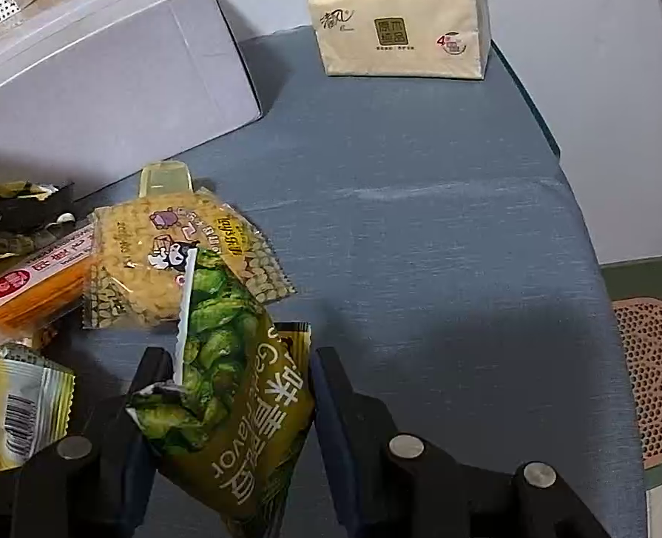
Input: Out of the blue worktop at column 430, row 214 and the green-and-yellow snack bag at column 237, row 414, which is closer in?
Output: green-and-yellow snack bag
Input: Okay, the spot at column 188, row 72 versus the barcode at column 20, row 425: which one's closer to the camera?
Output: barcode at column 20, row 425
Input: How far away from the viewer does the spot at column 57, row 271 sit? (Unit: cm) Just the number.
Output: 20.7
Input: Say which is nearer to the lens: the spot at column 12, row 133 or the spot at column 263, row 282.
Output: spot at column 263, row 282
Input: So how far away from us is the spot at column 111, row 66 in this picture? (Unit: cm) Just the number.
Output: 26.6
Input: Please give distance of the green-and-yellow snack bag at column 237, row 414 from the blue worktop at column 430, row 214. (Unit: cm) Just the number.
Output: 17.6
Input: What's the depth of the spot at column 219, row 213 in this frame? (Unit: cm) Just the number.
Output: 23.9
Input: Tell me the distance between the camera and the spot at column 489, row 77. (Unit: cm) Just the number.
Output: 31.7
